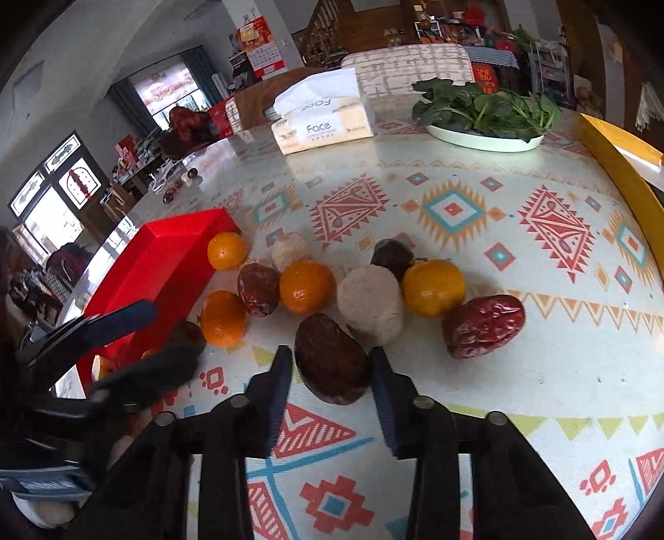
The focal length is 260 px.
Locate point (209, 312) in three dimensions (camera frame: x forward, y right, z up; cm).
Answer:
(14.7, -7.4, -1.6)

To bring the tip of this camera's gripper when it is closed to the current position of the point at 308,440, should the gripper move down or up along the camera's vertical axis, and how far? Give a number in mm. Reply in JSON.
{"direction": "down", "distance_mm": 43}

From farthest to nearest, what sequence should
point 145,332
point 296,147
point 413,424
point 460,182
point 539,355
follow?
1. point 296,147
2. point 460,182
3. point 145,332
4. point 539,355
5. point 413,424

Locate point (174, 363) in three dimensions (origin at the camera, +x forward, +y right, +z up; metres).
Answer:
(0.088, -0.063, -0.032)

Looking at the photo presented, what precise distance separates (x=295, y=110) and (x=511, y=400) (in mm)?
405

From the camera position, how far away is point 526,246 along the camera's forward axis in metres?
0.135

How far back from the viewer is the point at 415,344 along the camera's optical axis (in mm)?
128

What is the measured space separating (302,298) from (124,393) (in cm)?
10.5

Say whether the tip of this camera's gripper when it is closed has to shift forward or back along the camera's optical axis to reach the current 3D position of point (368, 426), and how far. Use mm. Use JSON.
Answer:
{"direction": "back", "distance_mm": 19}

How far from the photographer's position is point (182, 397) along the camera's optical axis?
6.08 inches

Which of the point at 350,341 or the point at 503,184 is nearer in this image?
the point at 350,341

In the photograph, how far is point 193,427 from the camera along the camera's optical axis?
66mm

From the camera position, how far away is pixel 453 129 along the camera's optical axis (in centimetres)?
22.3

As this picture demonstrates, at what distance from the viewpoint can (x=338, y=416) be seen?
0.118 metres

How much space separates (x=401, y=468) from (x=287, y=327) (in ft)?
0.357

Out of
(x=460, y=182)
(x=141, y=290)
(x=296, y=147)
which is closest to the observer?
(x=460, y=182)

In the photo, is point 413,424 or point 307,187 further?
point 307,187

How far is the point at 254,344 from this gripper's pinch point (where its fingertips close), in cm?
6.1

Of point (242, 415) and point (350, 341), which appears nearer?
point (242, 415)

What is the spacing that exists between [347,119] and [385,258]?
0.249m

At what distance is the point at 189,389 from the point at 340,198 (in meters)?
0.210

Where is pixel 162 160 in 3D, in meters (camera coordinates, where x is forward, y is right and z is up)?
(2.808, -2.419, 1.835)

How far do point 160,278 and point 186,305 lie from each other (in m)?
0.100

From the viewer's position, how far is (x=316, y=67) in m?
0.620

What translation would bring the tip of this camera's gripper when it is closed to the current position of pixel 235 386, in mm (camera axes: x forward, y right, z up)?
(18, -60, -27)

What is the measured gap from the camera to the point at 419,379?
0.116 metres

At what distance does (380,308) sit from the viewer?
0.370 ft
